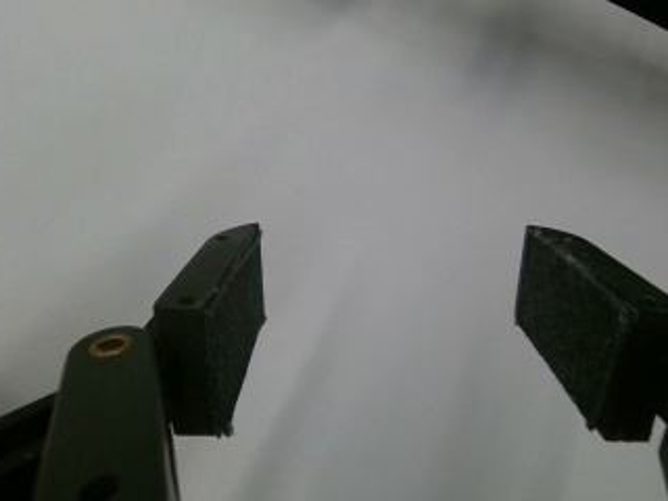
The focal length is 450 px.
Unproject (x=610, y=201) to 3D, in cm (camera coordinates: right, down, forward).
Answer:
(16.5, -2.9, 26.4)

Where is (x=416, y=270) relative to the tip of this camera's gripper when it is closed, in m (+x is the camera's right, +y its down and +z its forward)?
(0.027, 0.008, 0.107)

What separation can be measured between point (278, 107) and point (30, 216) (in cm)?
12.9

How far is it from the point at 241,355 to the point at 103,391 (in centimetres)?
3.1

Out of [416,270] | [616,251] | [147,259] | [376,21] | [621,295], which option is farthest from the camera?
[376,21]

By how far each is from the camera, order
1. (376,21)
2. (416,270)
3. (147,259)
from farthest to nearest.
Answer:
(376,21)
(416,270)
(147,259)

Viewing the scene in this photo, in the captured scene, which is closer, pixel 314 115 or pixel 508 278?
pixel 508 278

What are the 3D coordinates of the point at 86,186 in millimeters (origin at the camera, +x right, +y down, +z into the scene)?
(-111, -29, 206)

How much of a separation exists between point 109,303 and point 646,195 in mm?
301

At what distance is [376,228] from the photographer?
22.5 cm

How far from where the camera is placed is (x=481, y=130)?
0.270 metres

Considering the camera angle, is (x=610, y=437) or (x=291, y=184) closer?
(x=610, y=437)

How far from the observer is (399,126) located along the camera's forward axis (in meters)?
0.260

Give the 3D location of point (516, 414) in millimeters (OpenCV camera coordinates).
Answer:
(80, 72, 195)

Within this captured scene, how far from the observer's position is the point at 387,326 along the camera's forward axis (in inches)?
7.99

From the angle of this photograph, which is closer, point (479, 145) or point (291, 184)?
point (291, 184)

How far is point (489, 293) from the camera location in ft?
0.723

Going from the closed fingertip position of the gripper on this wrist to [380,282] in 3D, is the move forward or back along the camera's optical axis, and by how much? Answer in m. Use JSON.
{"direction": "forward", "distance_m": 0.101}

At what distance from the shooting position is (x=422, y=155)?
0.253 m

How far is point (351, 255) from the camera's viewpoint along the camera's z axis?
8.50 inches

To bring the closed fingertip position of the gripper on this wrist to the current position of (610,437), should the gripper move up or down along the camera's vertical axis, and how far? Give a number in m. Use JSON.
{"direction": "down", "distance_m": 0.030}

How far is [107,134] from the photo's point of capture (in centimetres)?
22.1

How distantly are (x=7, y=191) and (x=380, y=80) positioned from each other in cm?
20.1

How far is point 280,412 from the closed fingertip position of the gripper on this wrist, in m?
0.097

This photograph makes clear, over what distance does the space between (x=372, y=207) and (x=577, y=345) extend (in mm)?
156

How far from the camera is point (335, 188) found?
23.1 cm

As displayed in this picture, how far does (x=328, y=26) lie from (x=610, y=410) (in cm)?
27.6
